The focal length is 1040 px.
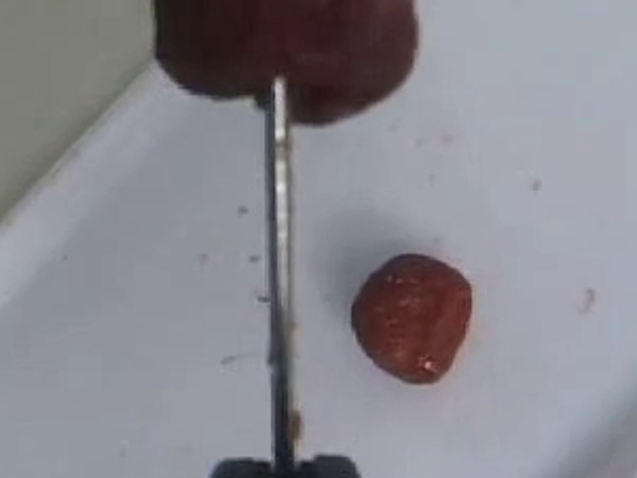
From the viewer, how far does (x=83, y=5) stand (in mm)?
364

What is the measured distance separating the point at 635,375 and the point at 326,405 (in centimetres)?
7.3

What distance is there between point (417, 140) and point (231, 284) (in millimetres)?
63

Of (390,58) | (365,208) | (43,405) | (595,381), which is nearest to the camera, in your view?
(390,58)

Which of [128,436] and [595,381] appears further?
[128,436]

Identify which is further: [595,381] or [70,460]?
[70,460]

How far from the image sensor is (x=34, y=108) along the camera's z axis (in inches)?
13.93

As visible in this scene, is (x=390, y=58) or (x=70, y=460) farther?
(x=70, y=460)

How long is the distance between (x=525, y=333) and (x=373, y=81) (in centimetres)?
15.0

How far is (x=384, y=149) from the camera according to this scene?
0.917 feet

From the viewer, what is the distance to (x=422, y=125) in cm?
27.7

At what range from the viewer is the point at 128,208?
312 mm

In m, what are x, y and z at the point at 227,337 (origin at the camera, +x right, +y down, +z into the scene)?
(-0.024, 0.026, 0.277)

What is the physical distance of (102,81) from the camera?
0.344m

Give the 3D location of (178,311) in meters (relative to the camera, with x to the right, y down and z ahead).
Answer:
(-0.039, 0.020, 0.288)

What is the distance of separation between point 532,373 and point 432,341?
2.4cm

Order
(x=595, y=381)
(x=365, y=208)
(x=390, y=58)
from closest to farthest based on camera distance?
(x=390, y=58) < (x=595, y=381) < (x=365, y=208)

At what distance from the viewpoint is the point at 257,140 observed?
0.985 ft

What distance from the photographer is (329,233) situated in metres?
0.276

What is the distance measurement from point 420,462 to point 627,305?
5.8 cm

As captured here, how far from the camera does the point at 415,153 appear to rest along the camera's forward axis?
0.900ft

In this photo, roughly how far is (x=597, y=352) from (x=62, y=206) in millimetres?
168

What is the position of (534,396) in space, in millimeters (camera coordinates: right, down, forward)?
(48, 35, 235)
